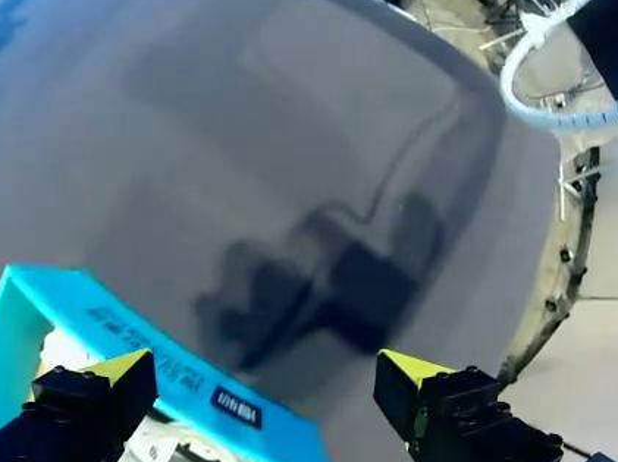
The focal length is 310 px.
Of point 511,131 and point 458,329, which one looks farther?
point 511,131

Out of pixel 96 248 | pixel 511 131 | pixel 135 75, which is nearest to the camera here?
pixel 96 248

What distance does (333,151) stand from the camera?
39.2 centimetres

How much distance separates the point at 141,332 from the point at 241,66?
376 millimetres

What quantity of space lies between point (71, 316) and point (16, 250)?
24.9cm

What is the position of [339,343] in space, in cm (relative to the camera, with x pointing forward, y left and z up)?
(35.9, -4.0, -13.6)

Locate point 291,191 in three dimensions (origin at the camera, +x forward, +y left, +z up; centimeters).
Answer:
(37.7, 2.1, 4.8)

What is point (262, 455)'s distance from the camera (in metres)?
0.204

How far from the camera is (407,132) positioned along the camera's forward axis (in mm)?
413

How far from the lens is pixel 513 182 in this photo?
1.417 ft

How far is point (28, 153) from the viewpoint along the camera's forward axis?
1.088 feet

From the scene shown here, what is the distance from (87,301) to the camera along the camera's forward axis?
25.9 centimetres

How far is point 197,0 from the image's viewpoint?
16.05 inches

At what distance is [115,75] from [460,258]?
58.0cm

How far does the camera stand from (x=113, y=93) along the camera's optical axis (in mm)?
365

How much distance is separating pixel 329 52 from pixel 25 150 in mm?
513

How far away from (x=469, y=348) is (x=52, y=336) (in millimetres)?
543

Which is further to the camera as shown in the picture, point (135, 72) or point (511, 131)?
point (511, 131)

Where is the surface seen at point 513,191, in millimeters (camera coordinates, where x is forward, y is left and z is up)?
(429, -339, 65)

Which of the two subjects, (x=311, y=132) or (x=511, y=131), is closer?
(x=311, y=132)

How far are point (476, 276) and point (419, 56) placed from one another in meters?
0.360

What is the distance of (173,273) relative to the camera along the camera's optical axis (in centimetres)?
34.3

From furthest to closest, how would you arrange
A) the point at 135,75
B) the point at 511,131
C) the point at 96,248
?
1. the point at 511,131
2. the point at 135,75
3. the point at 96,248
